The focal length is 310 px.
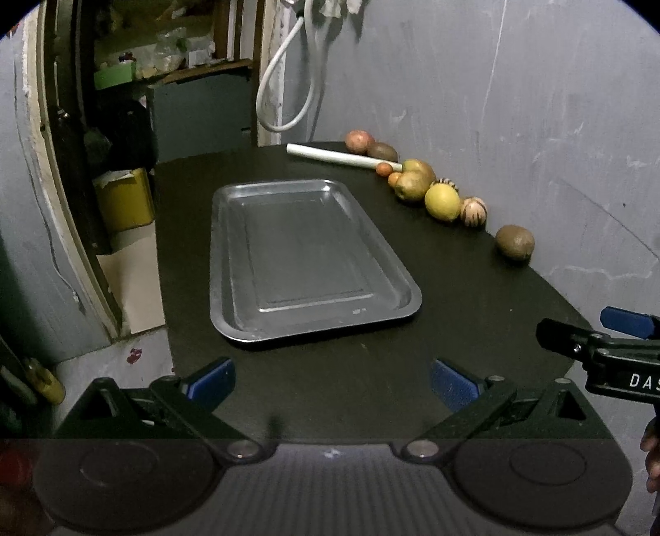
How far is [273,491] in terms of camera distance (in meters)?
0.045

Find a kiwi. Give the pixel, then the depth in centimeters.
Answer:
[515, 243], 38.5 centimeters

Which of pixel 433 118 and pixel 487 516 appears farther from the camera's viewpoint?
pixel 433 118

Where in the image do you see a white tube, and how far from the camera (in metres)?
[338,156], 0.579 metres

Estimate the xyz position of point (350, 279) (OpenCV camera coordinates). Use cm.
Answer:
(1.7, -0.7, 33.8)

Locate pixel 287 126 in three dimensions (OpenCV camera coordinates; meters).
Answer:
(-0.136, -0.462, 0.796)

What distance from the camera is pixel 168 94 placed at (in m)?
0.879

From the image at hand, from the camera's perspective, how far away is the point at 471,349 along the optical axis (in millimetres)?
281

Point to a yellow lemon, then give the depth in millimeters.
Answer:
(442, 202), 435 millimeters

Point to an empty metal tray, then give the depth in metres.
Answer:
[305,256], 0.360 metres

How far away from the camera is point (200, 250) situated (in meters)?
0.348

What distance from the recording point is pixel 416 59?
464 millimetres

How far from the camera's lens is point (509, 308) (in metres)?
0.334

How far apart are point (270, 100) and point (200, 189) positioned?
0.541 m

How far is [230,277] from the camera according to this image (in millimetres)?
318

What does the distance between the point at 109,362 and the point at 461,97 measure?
1.408 m

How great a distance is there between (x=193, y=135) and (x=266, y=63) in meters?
0.500

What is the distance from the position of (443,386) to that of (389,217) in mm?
360

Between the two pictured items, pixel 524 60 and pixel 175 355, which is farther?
pixel 524 60

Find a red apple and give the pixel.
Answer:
(359, 140)

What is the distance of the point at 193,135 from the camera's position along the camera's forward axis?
1057 mm

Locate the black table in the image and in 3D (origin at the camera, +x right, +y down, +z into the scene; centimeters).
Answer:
[474,297], at (16.9, 1.4, 34.1)

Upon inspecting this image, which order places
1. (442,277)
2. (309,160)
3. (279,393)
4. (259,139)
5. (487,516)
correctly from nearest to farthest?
(487,516) → (279,393) → (442,277) → (309,160) → (259,139)
